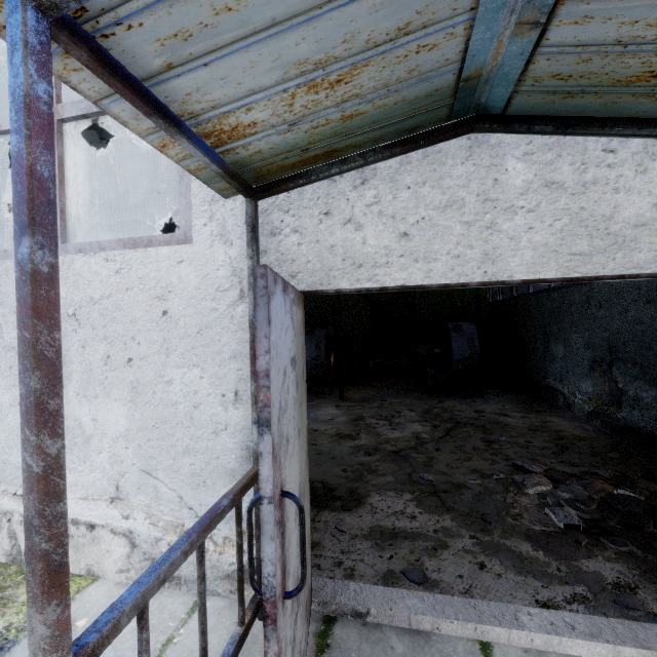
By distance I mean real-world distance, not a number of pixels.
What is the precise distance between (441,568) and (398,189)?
2.89 metres

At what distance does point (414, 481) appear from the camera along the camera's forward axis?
404 cm

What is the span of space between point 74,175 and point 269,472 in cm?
1317

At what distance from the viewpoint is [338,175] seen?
7.21 ft

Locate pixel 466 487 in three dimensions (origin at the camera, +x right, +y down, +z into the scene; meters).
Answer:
(1.63, 1.87, 3.88)

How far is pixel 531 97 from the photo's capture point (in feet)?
5.80

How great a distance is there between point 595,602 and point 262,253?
3362 millimetres

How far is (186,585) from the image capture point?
257cm

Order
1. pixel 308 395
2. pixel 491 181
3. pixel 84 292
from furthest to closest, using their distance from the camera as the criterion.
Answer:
pixel 308 395
pixel 84 292
pixel 491 181

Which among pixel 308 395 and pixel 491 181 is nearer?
pixel 491 181

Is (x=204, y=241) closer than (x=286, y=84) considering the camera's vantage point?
No

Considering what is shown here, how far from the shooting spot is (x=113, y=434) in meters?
2.69

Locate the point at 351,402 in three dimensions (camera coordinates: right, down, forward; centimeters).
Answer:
(58, 186, 823)

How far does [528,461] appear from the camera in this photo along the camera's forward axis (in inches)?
169

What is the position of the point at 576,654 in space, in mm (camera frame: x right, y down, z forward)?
(1509, 1984, 2000)

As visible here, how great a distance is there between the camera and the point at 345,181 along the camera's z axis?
2.26m

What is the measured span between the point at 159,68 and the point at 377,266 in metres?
1.49

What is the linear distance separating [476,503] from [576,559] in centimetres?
97

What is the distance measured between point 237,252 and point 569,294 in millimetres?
7218

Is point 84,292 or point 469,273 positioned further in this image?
point 84,292

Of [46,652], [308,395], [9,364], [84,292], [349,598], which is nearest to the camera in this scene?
[46,652]

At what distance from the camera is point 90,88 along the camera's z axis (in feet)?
4.21

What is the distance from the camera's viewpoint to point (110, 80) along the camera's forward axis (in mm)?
1175
